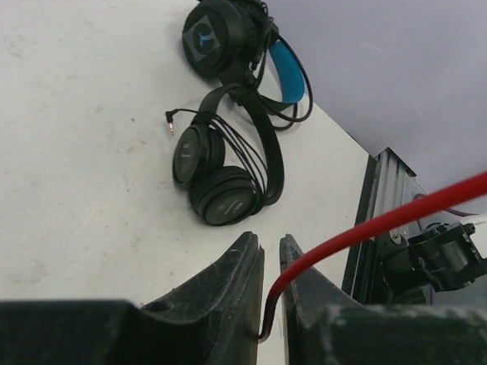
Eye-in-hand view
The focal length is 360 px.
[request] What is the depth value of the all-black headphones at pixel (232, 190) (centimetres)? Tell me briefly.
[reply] The camera sees the all-black headphones at pixel (232, 190) at a depth of 36.3cm.
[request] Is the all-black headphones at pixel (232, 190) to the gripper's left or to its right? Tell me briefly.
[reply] Relative to my fingers, the all-black headphones at pixel (232, 190) is on my left.
